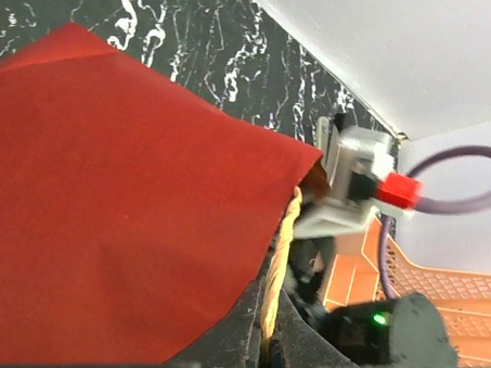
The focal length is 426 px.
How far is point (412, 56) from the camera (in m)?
0.81
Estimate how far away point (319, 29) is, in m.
0.77
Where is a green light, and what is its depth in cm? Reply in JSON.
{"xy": [377, 318], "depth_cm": 23.3}
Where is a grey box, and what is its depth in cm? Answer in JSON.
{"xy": [350, 174], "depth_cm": 22.1}
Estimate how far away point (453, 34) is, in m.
0.75
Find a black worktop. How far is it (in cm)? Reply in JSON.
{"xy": [192, 38], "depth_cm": 57.1}
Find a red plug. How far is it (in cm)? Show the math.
Position in the image: (399, 189)
Edges: (378, 183), (418, 196)
Apparent span = sqrt((418 - 378)**2 + (196 - 183)**2) = 42 px
True span ~ 2.1 cm
Distance from the camera = focal length * true span / apparent span = 426 * 2.1 / 42 = 21.3 cm
